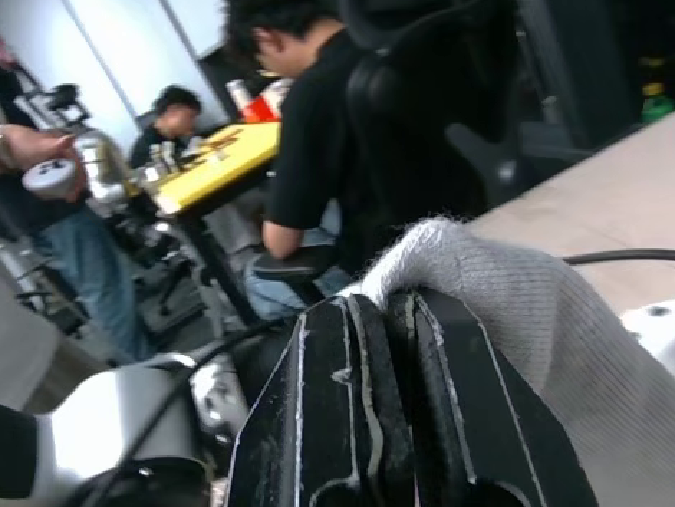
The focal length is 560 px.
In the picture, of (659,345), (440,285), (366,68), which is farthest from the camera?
(366,68)

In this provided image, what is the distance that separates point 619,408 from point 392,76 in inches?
30.31

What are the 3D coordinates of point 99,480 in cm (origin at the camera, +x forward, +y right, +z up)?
(24.9, -10.6, -10.1)

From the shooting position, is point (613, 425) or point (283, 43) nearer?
point (613, 425)

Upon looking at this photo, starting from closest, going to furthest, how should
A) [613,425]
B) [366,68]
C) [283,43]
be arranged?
[613,425] < [366,68] < [283,43]

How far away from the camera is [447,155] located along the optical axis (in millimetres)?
922

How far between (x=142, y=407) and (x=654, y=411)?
0.721 ft

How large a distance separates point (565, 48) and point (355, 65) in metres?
0.495

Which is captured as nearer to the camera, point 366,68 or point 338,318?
point 338,318

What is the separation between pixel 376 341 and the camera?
79 mm

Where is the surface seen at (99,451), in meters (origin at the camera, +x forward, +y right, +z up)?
(0.256, -0.109, -0.091)

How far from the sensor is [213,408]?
272mm

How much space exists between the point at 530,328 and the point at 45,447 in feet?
0.832

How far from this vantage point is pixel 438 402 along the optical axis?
0.067 metres

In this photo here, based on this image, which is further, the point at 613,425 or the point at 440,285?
the point at 613,425

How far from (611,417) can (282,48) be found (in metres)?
1.032

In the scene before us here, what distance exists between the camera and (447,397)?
66 mm

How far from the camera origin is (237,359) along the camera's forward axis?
28.4 centimetres

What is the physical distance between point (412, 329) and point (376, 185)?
86.1cm

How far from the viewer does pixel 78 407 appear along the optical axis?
10.96 inches

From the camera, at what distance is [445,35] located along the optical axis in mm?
853

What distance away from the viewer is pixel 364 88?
83.4 centimetres

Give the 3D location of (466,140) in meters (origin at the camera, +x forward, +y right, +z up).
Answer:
(0.933, 0.212, 0.187)
